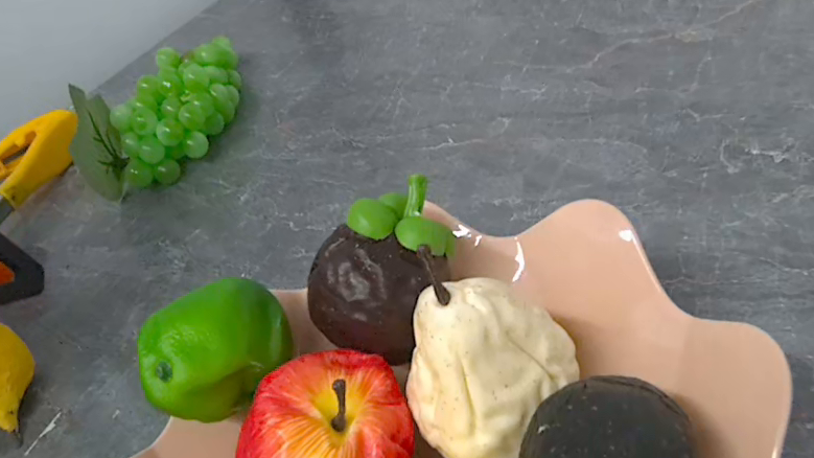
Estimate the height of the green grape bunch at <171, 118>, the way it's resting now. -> I'd say 5.3 cm.
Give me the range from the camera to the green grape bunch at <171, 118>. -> It's 51.0 cm away.
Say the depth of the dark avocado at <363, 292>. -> About 26.8 cm from the camera.
